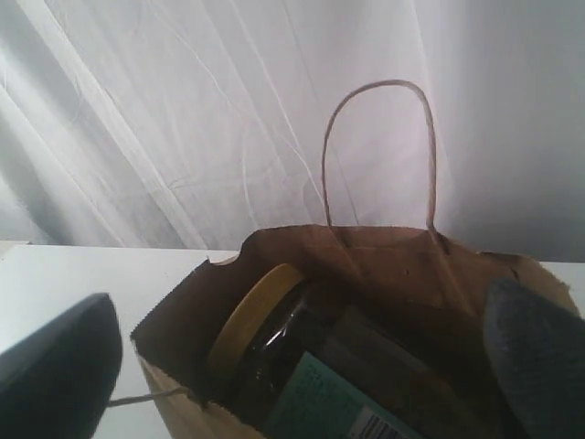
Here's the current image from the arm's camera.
the spot at (147, 133) vs the spot at (515, 78) farther ... The spot at (147, 133)
the spot at (547, 62)–the spot at (85, 69) distance ... 0.69 m
distance from camera to the spot at (547, 62) ... 0.46 m
distant one of the spot at (113, 38), the spot at (505, 203) ... The spot at (113, 38)
